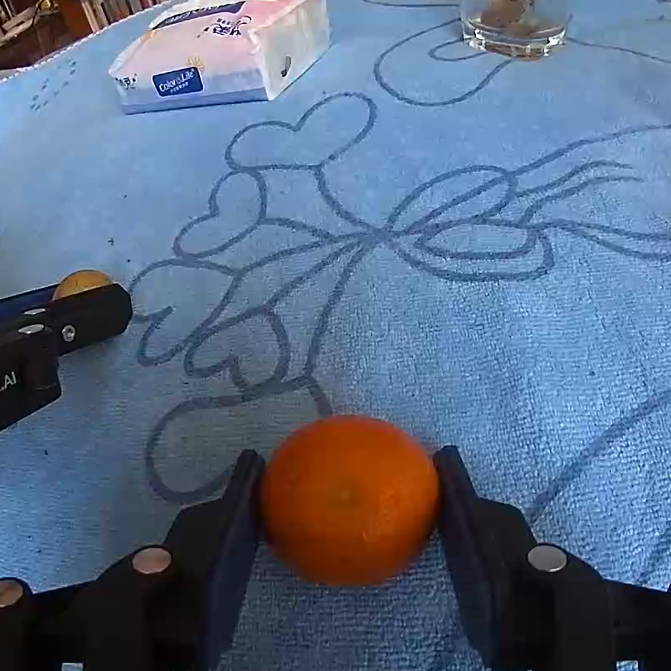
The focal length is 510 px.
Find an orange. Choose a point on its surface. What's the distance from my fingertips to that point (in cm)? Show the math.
Where the fingertips would meet: at (353, 473), depth ~ 12.9 cm
Orange: at (351, 487), depth ~ 9.6 cm
Ahead = object depth - fingertip depth = 9.6 - 12.9 = -3.3 cm
Right of the fingertips ~ -0.1 cm
Down from the fingertips ~ -0.7 cm
Total distance = sqrt(ahead**2 + right**2 + down**2) = sqrt((-3.3)**2 + (-0.1)**2 + (-0.7)**2) = 3.4 cm
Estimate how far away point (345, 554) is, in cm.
9.3
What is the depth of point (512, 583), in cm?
7.0
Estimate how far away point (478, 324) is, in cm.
15.0
